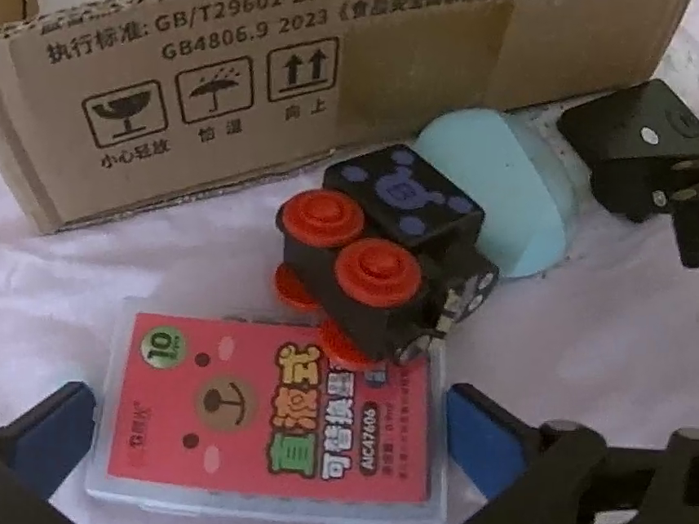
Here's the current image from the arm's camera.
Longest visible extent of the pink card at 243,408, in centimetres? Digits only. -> 7.6
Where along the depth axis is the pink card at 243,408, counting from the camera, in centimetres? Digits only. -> 14.3
